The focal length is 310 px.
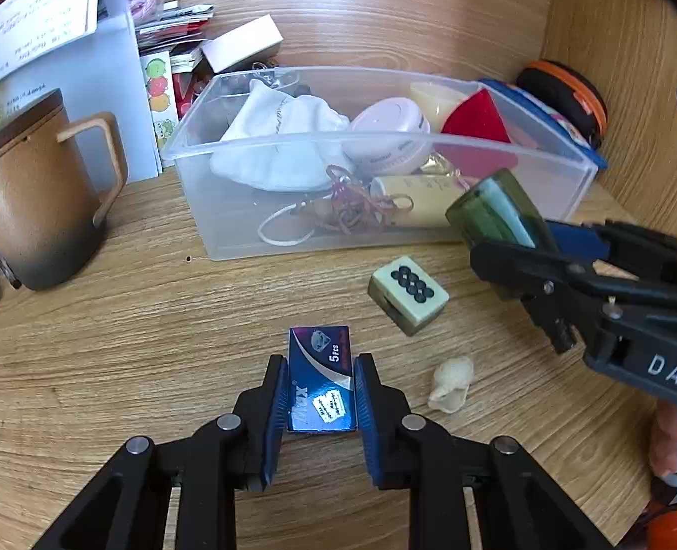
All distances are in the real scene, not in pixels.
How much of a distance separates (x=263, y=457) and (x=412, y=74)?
0.968ft

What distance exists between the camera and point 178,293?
15.0 centimetres

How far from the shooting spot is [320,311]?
0.15m

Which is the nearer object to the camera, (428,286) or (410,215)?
(428,286)

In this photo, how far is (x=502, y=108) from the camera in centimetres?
22.3

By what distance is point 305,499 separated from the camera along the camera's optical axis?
0.09 m

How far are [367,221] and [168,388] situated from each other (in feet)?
0.43

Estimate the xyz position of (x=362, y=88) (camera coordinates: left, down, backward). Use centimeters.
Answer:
(-2.3, -16.6, -23.8)

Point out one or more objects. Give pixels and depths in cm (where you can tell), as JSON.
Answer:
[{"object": "small blue box", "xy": [321, 381], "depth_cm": 11.7}, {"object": "wooden counter", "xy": [147, 353], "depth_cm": 12.5}, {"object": "pale crumpled scrap", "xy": [450, 383], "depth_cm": 11.4}, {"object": "brown mug", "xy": [28, 203]}]

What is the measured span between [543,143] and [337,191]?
0.592 feet

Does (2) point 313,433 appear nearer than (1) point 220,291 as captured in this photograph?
Yes

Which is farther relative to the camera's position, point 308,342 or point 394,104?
point 394,104

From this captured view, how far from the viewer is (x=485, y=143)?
132 mm

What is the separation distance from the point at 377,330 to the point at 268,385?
0.07 metres

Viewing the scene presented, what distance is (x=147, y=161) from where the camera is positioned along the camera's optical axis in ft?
0.71

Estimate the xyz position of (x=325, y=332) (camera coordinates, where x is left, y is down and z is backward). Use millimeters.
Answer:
(6, 25, -131)

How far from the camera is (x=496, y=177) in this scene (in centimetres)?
12.0

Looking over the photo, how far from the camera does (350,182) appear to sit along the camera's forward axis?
0.463 feet
